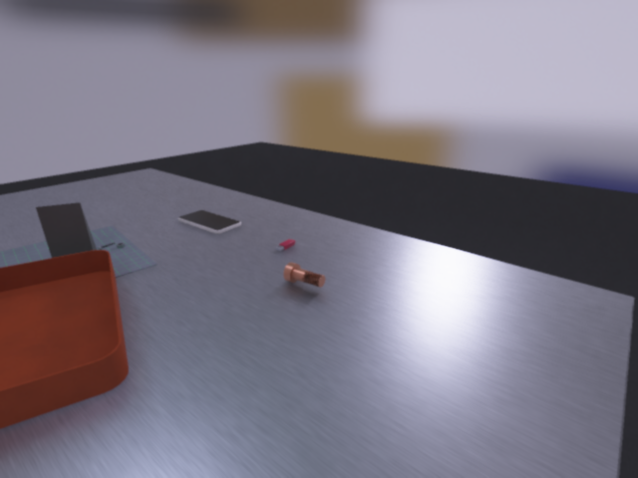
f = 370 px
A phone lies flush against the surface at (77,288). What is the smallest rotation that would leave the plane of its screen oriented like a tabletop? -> approx. 0 deg
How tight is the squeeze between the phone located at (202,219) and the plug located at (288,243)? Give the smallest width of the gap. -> approx. 15.0 cm
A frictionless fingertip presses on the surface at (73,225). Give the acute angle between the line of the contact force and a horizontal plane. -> approx. 0 deg
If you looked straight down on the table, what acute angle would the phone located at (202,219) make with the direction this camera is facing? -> approx. 53 deg
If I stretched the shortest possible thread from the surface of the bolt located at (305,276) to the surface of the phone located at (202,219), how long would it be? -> approx. 25.2 cm
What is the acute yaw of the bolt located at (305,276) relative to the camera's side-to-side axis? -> approx. 32 deg
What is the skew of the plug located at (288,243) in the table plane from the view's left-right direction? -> approx. 55 deg
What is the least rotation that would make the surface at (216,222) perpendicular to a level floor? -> approx. 90 deg
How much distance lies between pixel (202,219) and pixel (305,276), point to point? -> approx. 38.2 cm
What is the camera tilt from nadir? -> approx. 67 deg
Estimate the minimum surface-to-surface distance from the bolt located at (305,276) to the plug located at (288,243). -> approx. 10.0 cm
